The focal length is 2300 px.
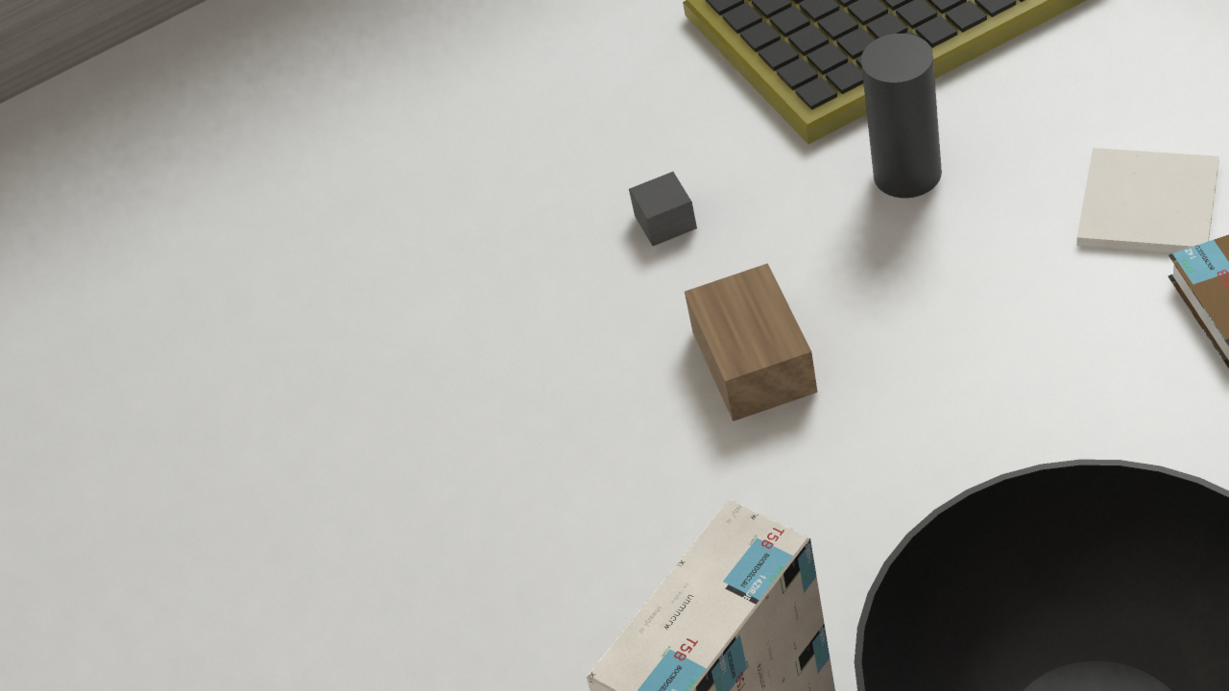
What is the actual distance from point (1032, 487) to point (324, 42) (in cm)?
55.1

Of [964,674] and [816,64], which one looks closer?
[964,674]

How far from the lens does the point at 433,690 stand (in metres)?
1.027

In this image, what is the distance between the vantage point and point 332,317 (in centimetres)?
118.7

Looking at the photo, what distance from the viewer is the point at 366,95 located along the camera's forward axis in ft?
4.247

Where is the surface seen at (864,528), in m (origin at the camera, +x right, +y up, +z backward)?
(0.114, -0.083, -1.047)

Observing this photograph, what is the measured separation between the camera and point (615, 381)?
1.128 m

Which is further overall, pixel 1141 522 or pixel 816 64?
pixel 816 64

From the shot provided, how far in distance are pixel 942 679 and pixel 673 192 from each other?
322mm

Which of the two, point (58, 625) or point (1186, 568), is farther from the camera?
point (58, 625)

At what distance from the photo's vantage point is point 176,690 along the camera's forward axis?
105.0cm

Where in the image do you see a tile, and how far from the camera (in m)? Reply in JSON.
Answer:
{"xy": [1147, 201], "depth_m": 1.141}

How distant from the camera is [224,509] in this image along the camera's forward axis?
111.5 centimetres

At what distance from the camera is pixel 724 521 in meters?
0.864

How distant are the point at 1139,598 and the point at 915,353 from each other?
7.22 inches

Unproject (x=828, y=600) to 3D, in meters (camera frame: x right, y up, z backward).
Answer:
(0.095, -0.113, -1.025)

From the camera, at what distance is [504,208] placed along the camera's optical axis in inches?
47.96

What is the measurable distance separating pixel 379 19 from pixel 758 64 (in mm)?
237
